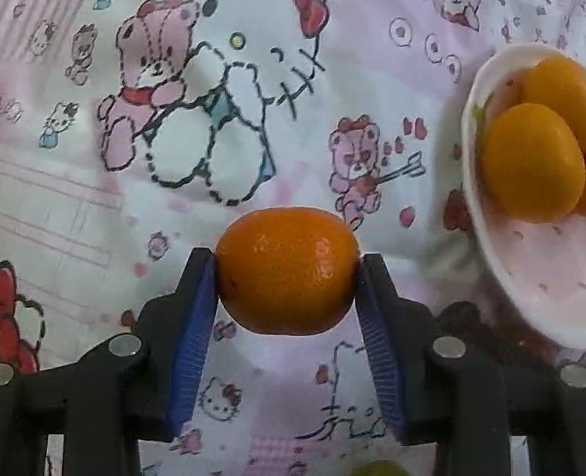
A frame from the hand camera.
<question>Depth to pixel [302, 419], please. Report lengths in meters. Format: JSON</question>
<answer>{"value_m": 0.177}</answer>
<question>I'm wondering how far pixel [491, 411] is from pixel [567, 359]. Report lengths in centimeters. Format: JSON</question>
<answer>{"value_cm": 22.3}</answer>
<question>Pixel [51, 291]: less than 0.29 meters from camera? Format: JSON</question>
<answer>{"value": true}</answer>
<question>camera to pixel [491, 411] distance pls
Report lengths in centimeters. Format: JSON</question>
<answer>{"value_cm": 6.4}</answer>
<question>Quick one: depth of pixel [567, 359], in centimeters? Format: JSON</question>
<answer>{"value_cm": 23.0}</answer>
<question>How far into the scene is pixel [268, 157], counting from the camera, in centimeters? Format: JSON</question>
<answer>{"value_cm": 17.8}</answer>
